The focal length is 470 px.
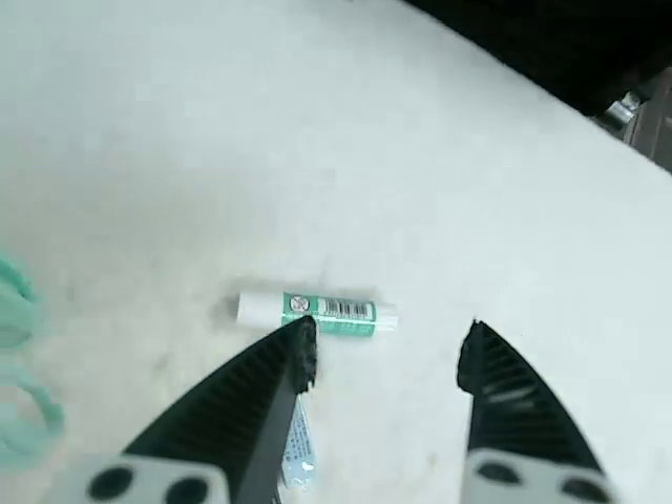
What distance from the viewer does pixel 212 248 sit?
0.833 feet

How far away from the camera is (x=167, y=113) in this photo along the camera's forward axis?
27.1 cm

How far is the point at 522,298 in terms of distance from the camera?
298mm

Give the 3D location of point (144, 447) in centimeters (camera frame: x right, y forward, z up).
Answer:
(-3.5, 8.2, -3.4)

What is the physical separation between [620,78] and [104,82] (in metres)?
0.437

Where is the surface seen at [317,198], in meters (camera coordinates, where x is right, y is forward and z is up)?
(-0.017, 0.280, 0.032)

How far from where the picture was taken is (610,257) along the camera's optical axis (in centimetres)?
32.7

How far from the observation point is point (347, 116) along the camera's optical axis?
30.3 cm

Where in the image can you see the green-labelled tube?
(316, 311)

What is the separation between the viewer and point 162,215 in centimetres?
25.2

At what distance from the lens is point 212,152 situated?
27.1 cm

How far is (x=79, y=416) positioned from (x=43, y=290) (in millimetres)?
62

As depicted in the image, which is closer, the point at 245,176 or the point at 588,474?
the point at 588,474

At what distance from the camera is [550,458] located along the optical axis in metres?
0.081

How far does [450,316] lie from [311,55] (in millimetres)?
190

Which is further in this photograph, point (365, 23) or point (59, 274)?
point (365, 23)

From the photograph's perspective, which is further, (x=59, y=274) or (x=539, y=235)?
(x=539, y=235)

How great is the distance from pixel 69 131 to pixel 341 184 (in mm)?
150
